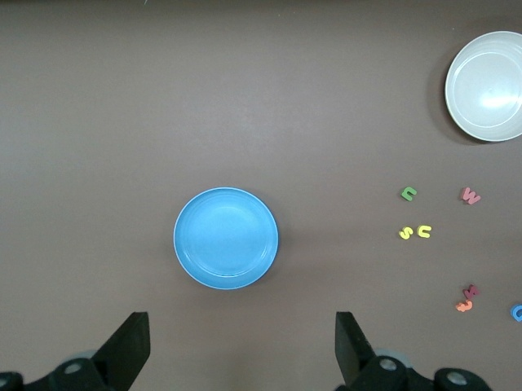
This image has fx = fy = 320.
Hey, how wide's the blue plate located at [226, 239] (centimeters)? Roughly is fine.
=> Roughly 20 centimeters
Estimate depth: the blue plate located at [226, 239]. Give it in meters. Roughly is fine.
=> Roughly 0.62 meters
